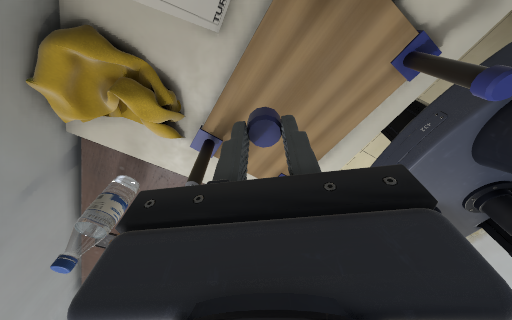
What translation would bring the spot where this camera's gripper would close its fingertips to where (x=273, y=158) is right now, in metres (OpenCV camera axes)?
(0.030, 0.023, 0.244)

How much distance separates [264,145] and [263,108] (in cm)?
3.0

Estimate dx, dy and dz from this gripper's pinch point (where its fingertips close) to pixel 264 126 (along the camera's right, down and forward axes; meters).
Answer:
(-0.001, 0.000, -0.013)

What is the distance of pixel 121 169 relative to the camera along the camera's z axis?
476mm

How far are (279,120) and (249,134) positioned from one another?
0.087 ft

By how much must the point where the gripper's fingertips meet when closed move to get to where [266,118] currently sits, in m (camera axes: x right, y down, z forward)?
(0.001, -0.005, -0.017)

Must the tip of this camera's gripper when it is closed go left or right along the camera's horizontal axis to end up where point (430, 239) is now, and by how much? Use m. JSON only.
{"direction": "right", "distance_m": 0.038}

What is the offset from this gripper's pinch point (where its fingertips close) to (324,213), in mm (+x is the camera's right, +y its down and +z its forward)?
(15, 44, -99)

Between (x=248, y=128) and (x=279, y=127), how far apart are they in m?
0.025

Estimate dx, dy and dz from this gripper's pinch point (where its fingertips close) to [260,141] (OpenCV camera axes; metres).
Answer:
(-0.004, 0.011, -0.005)

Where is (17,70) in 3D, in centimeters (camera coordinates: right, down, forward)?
(-32.0, -12.0, 25.5)

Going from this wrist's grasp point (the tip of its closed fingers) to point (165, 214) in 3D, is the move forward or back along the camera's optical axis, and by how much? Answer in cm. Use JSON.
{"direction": "back", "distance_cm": 9.0}

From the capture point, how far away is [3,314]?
0.457 metres

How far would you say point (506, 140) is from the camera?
27.4 centimetres

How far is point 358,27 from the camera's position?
26.7cm

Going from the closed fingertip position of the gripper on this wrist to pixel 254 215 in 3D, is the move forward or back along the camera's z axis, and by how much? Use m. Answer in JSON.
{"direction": "back", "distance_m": 0.096}

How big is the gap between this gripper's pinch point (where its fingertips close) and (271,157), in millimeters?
245

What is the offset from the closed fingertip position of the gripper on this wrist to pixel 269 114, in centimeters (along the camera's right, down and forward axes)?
(0.3, -0.9, -1.3)

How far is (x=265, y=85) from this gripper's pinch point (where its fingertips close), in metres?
0.182

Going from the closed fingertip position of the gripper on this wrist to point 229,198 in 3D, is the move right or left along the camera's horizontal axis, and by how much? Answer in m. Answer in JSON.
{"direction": "left", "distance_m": 0.017}
